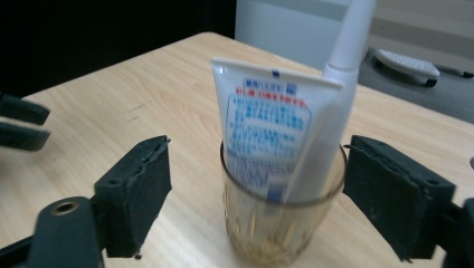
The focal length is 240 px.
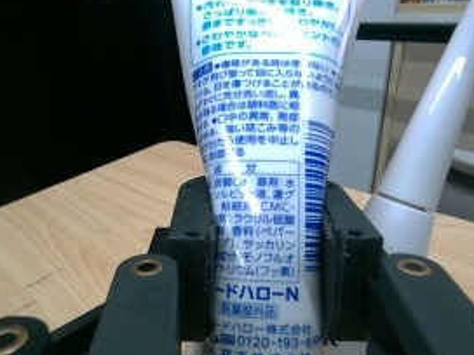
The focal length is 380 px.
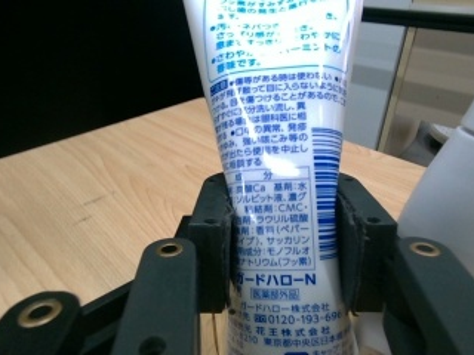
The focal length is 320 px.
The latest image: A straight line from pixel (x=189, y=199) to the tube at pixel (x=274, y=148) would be 0.225 m long.
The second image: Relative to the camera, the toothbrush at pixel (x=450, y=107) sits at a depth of 0.140 m.
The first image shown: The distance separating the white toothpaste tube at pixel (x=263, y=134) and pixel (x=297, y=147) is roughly 0.019 m.
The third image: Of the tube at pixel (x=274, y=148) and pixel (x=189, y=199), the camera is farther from pixel (x=189, y=199).
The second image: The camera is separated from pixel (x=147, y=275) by 0.067 m.
